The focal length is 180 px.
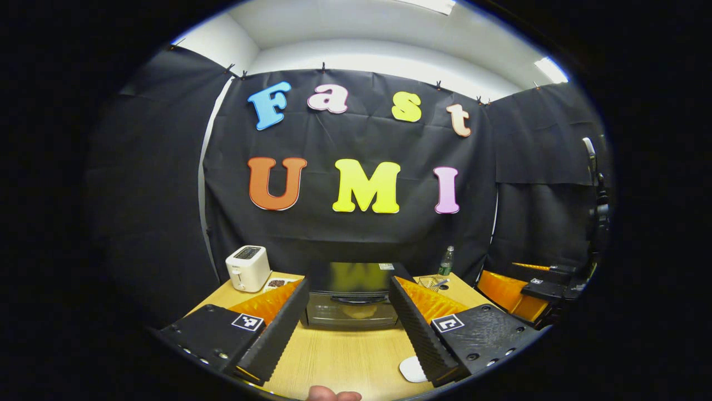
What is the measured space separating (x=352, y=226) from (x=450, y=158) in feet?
2.03

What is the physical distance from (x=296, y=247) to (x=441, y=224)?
719mm

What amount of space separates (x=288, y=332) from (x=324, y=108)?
902 millimetres

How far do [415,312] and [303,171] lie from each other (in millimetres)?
760

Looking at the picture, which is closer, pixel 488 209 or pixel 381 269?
pixel 381 269

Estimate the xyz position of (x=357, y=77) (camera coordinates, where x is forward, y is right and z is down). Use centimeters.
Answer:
(72.3, 1.7, -77.5)

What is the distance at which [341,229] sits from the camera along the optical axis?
2.602 ft

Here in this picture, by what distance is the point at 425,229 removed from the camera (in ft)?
2.69

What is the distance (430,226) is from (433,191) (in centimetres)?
19.6

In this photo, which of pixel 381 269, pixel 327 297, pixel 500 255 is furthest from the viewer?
pixel 500 255

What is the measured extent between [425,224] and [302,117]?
84.0cm

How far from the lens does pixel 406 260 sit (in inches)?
32.83

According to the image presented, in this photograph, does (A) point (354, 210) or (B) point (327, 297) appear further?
(A) point (354, 210)

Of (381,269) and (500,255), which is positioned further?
(500,255)

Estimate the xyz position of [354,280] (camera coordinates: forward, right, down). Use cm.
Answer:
(43.3, -0.1, 22.7)

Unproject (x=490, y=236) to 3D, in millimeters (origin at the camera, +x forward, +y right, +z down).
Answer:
(816, 809, 216)

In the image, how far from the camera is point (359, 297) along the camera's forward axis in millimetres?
361

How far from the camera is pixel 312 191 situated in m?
0.77

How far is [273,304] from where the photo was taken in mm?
91

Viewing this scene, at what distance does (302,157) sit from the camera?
75.3 cm

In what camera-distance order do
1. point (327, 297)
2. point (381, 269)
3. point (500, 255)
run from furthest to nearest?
1. point (500, 255)
2. point (381, 269)
3. point (327, 297)

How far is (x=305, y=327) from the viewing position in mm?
374

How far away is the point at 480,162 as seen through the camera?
2.450 ft
